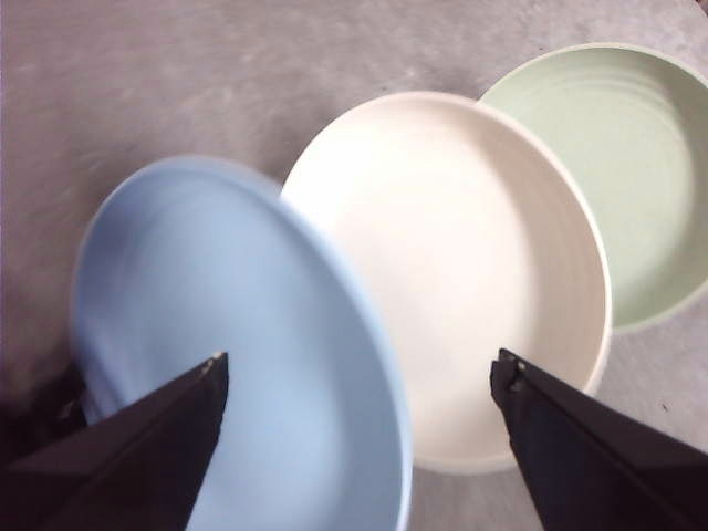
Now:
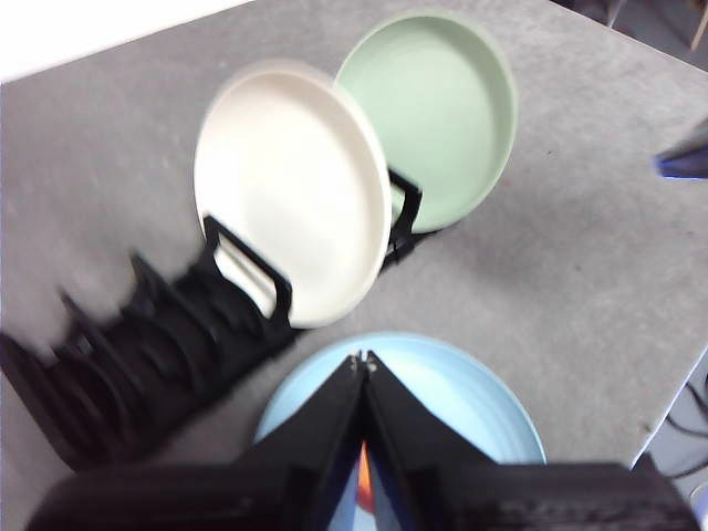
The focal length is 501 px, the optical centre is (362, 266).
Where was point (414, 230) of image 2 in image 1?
hidden
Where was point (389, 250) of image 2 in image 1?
hidden
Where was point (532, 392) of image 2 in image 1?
out of view
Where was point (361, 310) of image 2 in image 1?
hidden
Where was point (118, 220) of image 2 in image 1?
[151, 163]
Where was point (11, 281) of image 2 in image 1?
out of view
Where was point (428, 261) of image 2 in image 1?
hidden
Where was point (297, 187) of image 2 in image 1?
[424, 250]
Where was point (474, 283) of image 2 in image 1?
hidden
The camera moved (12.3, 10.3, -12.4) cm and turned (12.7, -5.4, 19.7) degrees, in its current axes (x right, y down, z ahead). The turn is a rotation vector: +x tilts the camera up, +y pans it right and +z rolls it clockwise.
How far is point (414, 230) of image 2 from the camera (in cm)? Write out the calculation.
Match in image 1: hidden, so can't triangulate
Depth ~ 48.1 cm
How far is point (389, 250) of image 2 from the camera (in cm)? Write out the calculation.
Match in image 1: hidden, so can't triangulate
Depth ~ 47.5 cm
